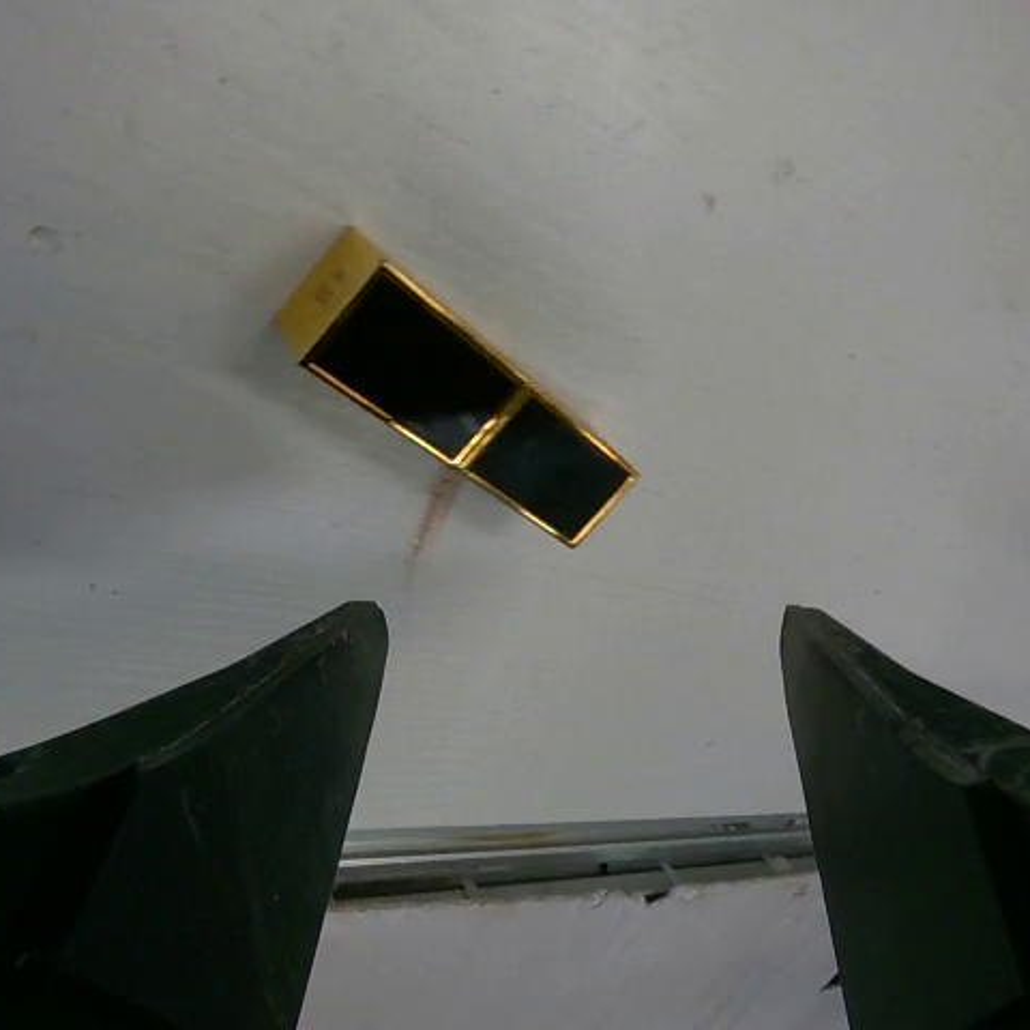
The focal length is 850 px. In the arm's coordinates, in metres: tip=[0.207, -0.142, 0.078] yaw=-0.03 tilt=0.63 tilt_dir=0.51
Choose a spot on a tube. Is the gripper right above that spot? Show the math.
Tube: at (458, 389)
Where the gripper would land: (452, 482)
Gap right in the picture ≈ -0.004 m
Gap up in the picture ≈ 0.030 m
Picture right, in the arm's axes = (cos(yaw), sin(yaw)) = (cos(-0.03), sin(-0.03)) = (1.000, -0.030)
Picture up, in the arm's axes = (-sin(yaw), cos(yaw)) = (0.030, 1.000)
Move = gap right × picture right + gap up × picture up = -0.004 × (1.000, -0.030) + 0.030 × (0.030, 1.000) = (-0.003, 0.030) m
Goal = tip + move = (0.207, -0.142) + (-0.003, 0.030) = (0.204, -0.112) m
Distance to move = √((-0.003)² + 0.030²) = 0.030 m
Lined up (within 0.02 m)? 0.030 ≥ 0.02, so no
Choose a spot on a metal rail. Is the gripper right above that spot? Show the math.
Metal rail: at (582, 855)
Where the gripper would land: (452, 482)
Gap right in the picture ≈ 0.036 m
Gap up in the picture ≈ -0.180 m
Picture right, in the arm's axes = (cos(yaw), sin(yaw)) = (cos(-0.03), sin(-0.03)) = (1.000, -0.030)
Picture up, in the arm's axes = (-sin(yaw), cos(yaw)) = (0.030, 1.000)
Move = gap right × picture right + gap up × picture up = 0.036 × (1.000, -0.030) + (-0.180) × (0.030, 1.000) = (0.031, -0.181) m
Goal = tip + move = (0.207, -0.142) + (0.031, -0.181) = (0.238, -0.323) m
Distance to move = √(0.031² + (-0.181)²) = 0.184 m
Lined up (within 0.02 m)? 0.184 ≥ 0.02, so no
